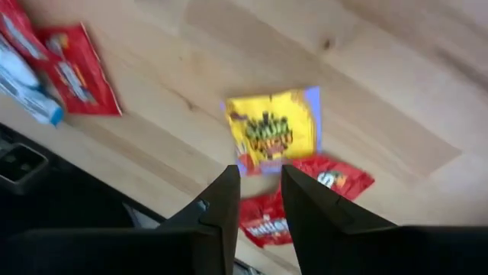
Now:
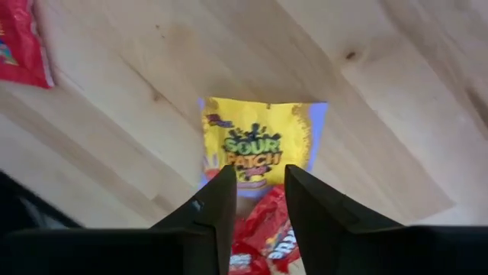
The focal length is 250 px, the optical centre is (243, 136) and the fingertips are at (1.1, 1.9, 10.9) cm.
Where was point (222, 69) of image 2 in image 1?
[233, 77]
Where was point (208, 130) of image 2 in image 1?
[233, 124]
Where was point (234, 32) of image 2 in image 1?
[235, 48]
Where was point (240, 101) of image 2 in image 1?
[249, 97]
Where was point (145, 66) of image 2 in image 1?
[179, 86]
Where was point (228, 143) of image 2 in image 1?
[249, 132]
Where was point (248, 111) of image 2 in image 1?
[257, 104]
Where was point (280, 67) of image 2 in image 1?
[275, 66]
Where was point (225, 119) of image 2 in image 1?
[241, 113]
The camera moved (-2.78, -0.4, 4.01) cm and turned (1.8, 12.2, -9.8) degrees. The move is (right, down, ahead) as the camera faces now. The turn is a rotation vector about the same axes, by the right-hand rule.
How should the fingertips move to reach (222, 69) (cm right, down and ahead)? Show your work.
In image 1: (233, 77)
Lens distortion: small
With the camera's turn undone = (233, 77) rotated by (-1.8, -12.2, 9.8) degrees = (189, 78)
Parallax in x = 189 - 222 = -33 px
Pixels from centre = 189 - 243 = -54 px
Depth = (focal length * move right - pixels from centre * move ahead) / parallax = (250 * (-2.78) - (-54) * 4.01) / (-33) = (-695 - (-216.54)) / (-33) = -478.46 / (-33) = 14.5 cm
Right of the camera = (x - centre x) * depth / focal length = (222 - 243) * 14.5 / 250 = -1.2 cm
Down from the camera = (y - centre y) * depth / focal length = (69 - 136) * 14.5 / 250 = -3.9 cm
From the fingertips = (right, down, depth) - fingertips = (-1.2, -3.9, 14.5) - (1.1, 1.9, 10.9) = (-2.3, -5.8, 3.6) cm
Between the fingers? no
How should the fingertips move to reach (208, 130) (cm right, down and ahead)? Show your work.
In image 1: (233, 124)
Lens distortion: small
With the camera's turn undone = (233, 124) rotated by (-1.8, -12.2, 9.8) degrees = (180, 125)
Parallax in x = 180 - 208 = -28 px
Pixels from centre = 180 - 243 = -63 px
Depth = (focal length * move right - pixels from centre * move ahead) / parallax = (250 * (-2.78) - (-63) * 4.01) / (-28) = (-695 - (-252.63)) / (-28) = -442.37 / (-28) = 15.8 cm
Right of the camera = (x - centre x) * depth / focal length = (208 - 243) * 15.8 / 250 = -2.2 cm
Down from the camera = (y - centre y) * depth / focal length = (130 - 136) * 15.8 / 250 = -0.4 cm
From the fingertips = (right, down, depth) - fingertips = (-2.2, -0.4, 15.8) - (1.1, 1.9, 10.9) = (-3.3, -2.3, 4.9) cm
Between the fingers? no
